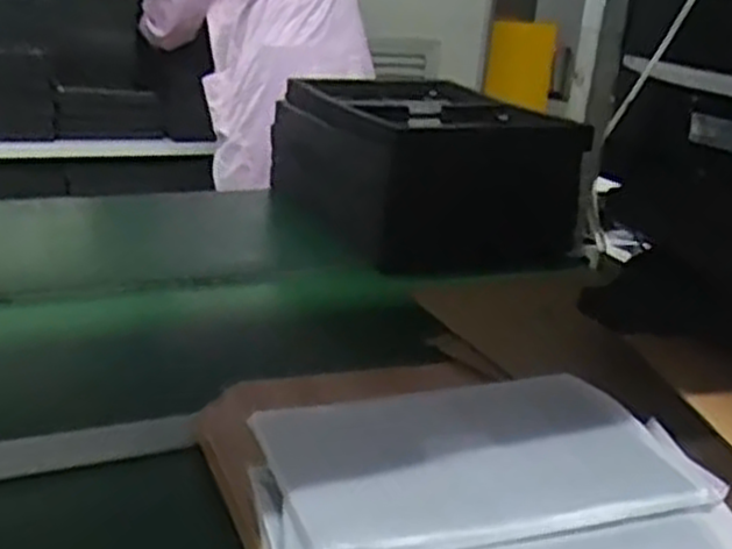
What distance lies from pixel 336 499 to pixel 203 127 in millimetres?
1977

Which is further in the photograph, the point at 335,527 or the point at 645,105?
the point at 645,105

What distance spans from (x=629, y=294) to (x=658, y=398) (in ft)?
0.41

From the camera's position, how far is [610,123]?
129.9 cm

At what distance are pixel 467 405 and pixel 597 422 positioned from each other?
95 millimetres

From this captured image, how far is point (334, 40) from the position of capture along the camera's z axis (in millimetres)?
2161

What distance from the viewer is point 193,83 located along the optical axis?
2378 millimetres

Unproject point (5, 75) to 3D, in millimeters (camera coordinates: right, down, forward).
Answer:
(-863, -478, 2233)

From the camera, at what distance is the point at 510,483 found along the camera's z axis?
579 mm

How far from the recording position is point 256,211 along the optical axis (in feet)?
5.02

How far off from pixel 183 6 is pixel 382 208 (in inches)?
50.77

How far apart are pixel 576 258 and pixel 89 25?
165.8 centimetres

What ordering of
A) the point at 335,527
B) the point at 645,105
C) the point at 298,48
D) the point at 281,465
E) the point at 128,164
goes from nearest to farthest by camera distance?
the point at 335,527
the point at 281,465
the point at 645,105
the point at 298,48
the point at 128,164

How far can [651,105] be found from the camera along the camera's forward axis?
1301 mm

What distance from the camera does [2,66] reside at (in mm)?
2223

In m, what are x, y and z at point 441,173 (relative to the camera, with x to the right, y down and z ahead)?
(0.097, -0.128, 1.168)

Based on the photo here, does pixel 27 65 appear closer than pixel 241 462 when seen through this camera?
No

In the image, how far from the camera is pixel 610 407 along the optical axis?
68.6cm

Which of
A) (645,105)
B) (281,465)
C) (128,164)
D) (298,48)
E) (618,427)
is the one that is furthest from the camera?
(128,164)

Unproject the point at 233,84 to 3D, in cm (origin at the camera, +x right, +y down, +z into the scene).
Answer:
(-31.7, -45.5, 221.0)

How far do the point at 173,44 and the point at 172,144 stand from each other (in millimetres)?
254

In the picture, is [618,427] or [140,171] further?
[140,171]

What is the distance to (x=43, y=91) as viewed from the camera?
7.462 ft
